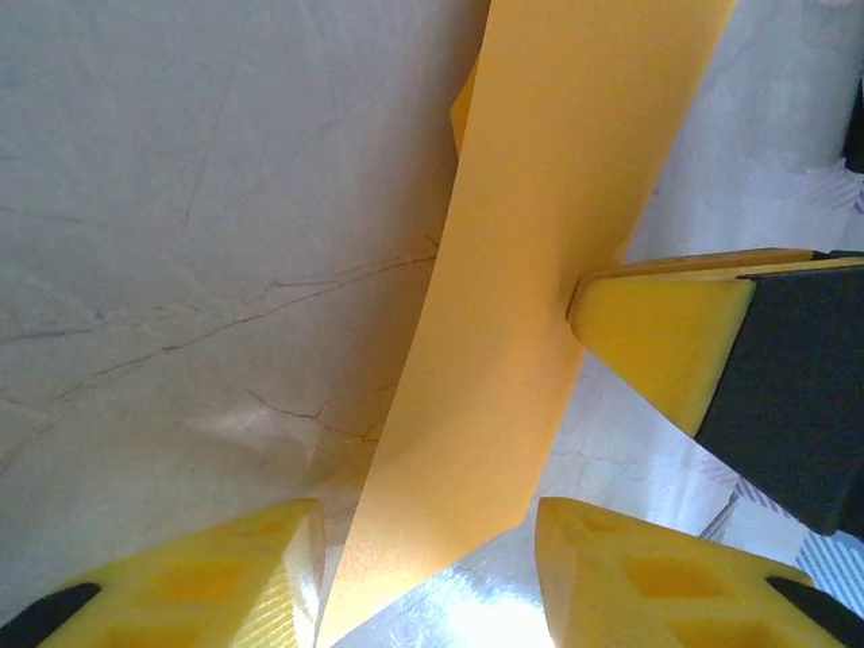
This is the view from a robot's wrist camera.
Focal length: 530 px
[request] If the end effector should aim straight at the paper at (586, 87), what in-plane move is needed, in cm? Leave out the unit. Count right and down as positive.
[reply] (3.6, -6.9)
[request] What advance is still needed to bring the fingertips level with the paper at (586, 87), in cm? Leave out the unit.
[reply] 6.2
